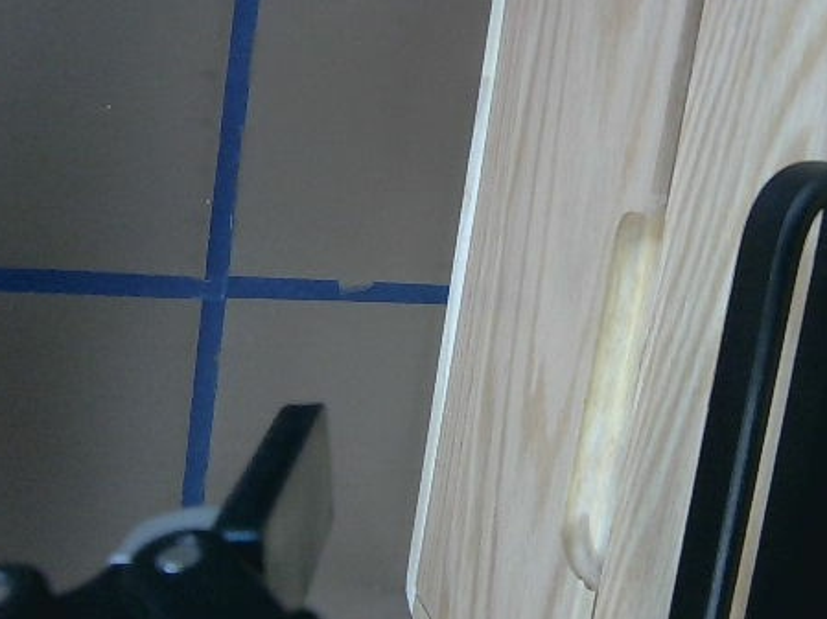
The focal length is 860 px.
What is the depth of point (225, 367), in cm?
38.7
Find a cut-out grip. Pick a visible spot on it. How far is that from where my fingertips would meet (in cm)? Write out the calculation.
Where the fingertips would meet: at (585, 427), depth ≈ 15.9 cm
Cut-out grip: at (605, 389), depth ≈ 28.8 cm
Ahead = object depth - fingertip depth = 28.8 - 15.9 = 12.9 cm
Right of the fingertips ≈ 1.6 cm
Down from the fingertips ≈ 1.9 cm
Distance = √(ahead² + right² + down²) = √(12.9² + 1.6² + 1.9²) = 13.1 cm
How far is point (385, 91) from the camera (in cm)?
39.4
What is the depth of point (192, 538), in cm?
10.3
